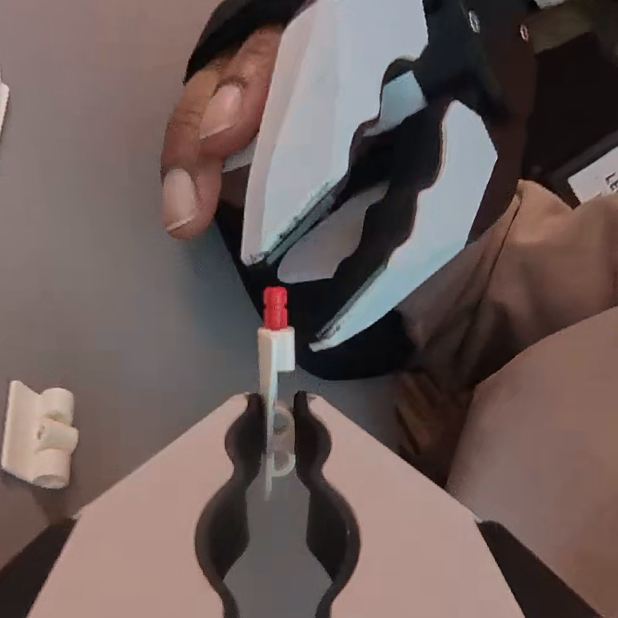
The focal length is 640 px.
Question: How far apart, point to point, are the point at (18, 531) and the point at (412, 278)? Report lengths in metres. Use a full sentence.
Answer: The direct distance between the point at (18, 531) and the point at (412, 278) works out to 0.110 meters.

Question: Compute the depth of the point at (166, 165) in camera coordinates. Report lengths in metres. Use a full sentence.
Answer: Relative to the camera, the point at (166, 165) sits at a depth of 0.193 meters.

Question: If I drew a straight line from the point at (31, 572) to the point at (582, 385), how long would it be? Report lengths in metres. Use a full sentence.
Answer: The real-world distance between the point at (31, 572) and the point at (582, 385) is approximately 0.284 meters.

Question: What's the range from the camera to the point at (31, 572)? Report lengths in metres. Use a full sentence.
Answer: In camera coordinates, the point at (31, 572) has a depth of 0.079 meters.

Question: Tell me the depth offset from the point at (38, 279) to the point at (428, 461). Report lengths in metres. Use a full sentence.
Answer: The range offset of the point at (428, 461) beyond the point at (38, 279) is 0.184 meters.

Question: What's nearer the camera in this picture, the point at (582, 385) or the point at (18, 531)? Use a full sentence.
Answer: Of the point at (582, 385) and the point at (18, 531), the camera is closer to the point at (18, 531).

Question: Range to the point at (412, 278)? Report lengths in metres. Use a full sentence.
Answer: Seen from the camera, the point at (412, 278) lies at a depth of 0.168 meters.

